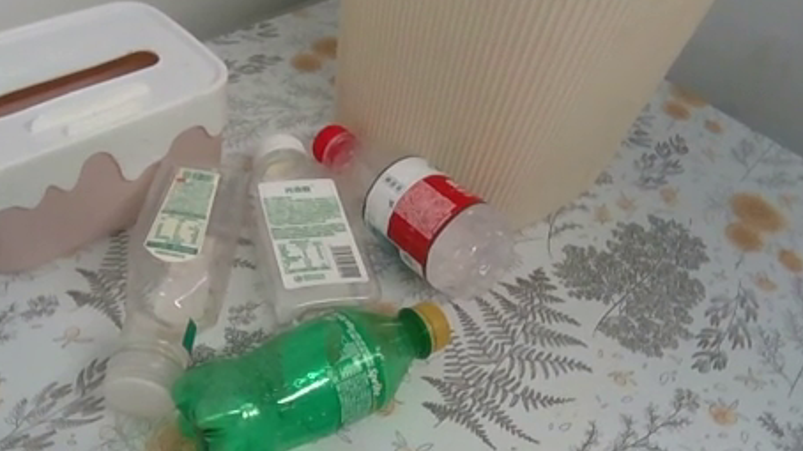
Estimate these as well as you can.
1. Which would the camera see as farther away: the glossy green bottle near (305, 388) or the bin near (533, 48)?
It's the bin.
2. Determine whether the glossy green bottle near (305, 388) is narrower than 100 millimetres. True or false?
true
3. From the red-capped bottle near (427, 216), how far is the bin near (533, 48) (millimeters)? A rough figure will do.
My estimate is 115 millimetres.
4. Longest side of the glossy green bottle near (305, 388) — how long (millimeters)? A rough figure will do.
Maybe 160 millimetres.
5. How much distance lies between the tissue box near (57, 119) and the glossy green bottle near (305, 388), point to point (millimeters)? A rough figure will do.
218 millimetres or so.
